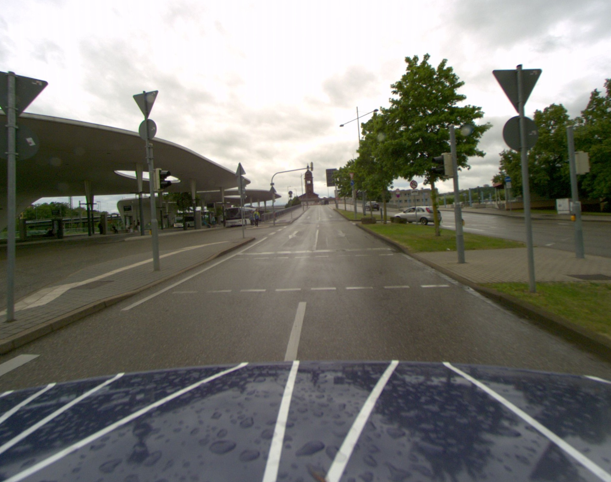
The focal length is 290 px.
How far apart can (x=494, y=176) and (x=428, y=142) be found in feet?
85.7

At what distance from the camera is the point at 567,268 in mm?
7428

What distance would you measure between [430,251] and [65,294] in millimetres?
10429

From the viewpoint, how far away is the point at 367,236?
16269mm

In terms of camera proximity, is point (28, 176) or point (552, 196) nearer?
point (28, 176)

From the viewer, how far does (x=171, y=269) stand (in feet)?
28.9

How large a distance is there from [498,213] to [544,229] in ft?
58.6

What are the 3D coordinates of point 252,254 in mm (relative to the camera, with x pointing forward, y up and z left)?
(11888, -507, 2197)

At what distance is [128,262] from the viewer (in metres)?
10.3

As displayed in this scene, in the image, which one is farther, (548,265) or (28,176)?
(28,176)

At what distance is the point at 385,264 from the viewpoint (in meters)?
8.74

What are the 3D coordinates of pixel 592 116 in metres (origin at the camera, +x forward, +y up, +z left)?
(26.18, 11.29, -25.72)

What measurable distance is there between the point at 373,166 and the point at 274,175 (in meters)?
10.7

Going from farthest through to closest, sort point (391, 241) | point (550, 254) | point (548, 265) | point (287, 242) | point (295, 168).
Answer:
1. point (295, 168)
2. point (287, 242)
3. point (391, 241)
4. point (550, 254)
5. point (548, 265)

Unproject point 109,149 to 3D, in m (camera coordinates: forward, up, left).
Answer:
(20.53, 6.71, 14.47)

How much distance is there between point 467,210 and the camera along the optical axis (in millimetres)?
40153

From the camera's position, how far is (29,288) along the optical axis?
24.5 ft

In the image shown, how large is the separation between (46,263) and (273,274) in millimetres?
10296

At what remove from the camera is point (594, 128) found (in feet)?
73.0

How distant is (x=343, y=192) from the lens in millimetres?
49483

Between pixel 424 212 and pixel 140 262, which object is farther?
pixel 424 212

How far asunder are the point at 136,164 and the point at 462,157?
25944 mm

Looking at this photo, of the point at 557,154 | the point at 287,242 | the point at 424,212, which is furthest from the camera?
the point at 557,154
